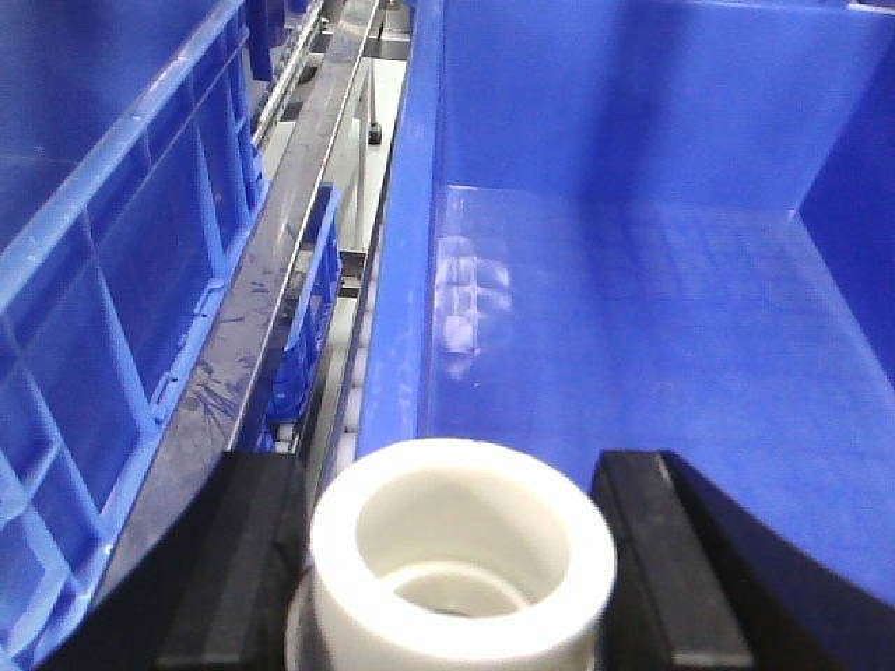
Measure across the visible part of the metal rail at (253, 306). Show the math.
Real size ≈ 4.2 cm
Edge pixels: (225, 295), (289, 322)
Size in the image = √((289 - 225)² + (322 - 295)²) = 69 px
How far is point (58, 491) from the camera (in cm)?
27.4
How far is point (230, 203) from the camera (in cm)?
47.0
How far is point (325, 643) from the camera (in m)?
0.083
